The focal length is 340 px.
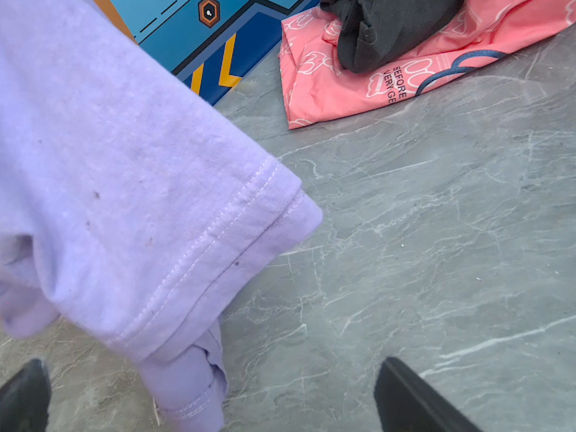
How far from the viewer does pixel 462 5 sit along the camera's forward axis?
0.386 meters

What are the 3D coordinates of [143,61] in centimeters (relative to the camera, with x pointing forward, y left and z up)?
(12.5, 5.9, 6.0)

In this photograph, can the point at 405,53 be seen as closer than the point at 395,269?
No

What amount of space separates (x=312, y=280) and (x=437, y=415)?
225mm

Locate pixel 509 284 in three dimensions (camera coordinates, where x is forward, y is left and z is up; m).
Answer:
(0.264, -0.141, -0.040)

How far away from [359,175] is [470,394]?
0.618ft

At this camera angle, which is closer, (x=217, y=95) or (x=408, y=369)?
(x=408, y=369)

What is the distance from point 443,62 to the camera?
14.82 inches

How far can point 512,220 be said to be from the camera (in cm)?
28.9

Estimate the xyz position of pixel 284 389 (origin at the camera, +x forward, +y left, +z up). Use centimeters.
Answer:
(26.5, 0.6, -11.8)

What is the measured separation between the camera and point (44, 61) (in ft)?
0.394

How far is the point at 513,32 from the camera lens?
36.5 centimetres

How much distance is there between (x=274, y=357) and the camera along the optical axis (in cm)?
28.0

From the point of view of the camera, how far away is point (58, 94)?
12.3cm

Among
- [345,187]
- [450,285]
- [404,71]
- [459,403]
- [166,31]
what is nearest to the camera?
[459,403]

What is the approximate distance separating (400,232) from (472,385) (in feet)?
0.359

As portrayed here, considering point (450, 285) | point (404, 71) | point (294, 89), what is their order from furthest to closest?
1. point (294, 89)
2. point (404, 71)
3. point (450, 285)

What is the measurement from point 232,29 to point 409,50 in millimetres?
325

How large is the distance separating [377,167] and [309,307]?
5.90 inches

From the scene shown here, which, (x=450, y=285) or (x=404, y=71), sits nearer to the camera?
(x=450, y=285)

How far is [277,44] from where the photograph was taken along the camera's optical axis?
65.3 centimetres

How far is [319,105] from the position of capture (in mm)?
412

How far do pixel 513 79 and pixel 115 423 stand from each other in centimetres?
47.4
